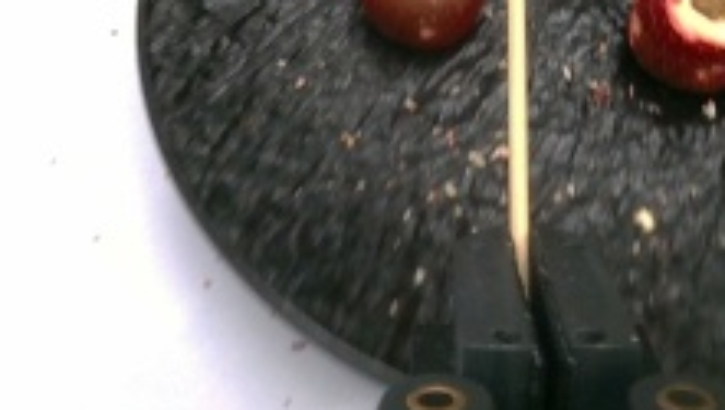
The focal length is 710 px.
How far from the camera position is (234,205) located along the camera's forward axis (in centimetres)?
14.6

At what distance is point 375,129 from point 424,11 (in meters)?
0.028

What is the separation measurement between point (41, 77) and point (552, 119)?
0.127 m

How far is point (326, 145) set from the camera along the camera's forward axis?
158 mm

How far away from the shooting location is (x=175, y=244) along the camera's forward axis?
0.549ft

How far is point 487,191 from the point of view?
0.505ft

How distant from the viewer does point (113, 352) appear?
0.519ft

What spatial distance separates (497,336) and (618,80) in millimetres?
108

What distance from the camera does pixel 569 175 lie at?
15.5 cm

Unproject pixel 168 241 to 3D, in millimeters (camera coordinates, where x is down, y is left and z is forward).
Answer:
(9, 43, 168)

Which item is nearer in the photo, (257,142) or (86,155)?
(257,142)

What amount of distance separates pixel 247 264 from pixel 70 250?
0.053 metres

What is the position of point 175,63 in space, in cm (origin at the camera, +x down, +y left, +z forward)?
(-3.0, 3.9, 16.1)

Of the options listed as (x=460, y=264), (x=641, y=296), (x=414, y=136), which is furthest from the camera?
(x=414, y=136)

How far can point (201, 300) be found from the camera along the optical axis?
6.35 inches

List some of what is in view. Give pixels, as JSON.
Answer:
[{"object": "skewer", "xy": [513, 50]}]

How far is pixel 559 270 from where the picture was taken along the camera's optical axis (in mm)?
89

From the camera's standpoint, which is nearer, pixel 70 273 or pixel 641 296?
pixel 641 296
